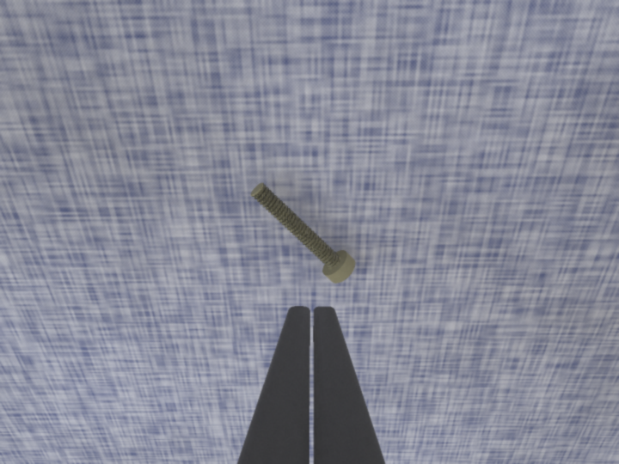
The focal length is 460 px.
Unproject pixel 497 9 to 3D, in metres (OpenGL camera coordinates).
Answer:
(0.051, 0.060, -0.126)

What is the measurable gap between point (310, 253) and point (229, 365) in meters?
0.069

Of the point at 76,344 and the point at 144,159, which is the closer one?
the point at 144,159

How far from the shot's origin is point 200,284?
0.583ft

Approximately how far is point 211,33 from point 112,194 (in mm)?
65

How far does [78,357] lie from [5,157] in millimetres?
92

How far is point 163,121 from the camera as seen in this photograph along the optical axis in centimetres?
14.4

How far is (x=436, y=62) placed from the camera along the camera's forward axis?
133 millimetres

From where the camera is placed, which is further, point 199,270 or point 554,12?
point 199,270

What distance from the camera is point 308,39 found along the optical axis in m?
0.131

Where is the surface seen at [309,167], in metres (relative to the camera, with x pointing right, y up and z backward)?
(0.000, 0.021, -0.151)

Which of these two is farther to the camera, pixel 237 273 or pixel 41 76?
pixel 237 273

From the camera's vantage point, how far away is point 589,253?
0.168 m

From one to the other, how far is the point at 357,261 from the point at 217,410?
4.16 inches

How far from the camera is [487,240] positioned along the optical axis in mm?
166

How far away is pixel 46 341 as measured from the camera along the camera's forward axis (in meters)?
0.195

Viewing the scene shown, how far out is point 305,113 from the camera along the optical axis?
0.142 meters

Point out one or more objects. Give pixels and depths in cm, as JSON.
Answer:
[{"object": "bolt", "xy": [331, 259], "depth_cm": 16.1}]
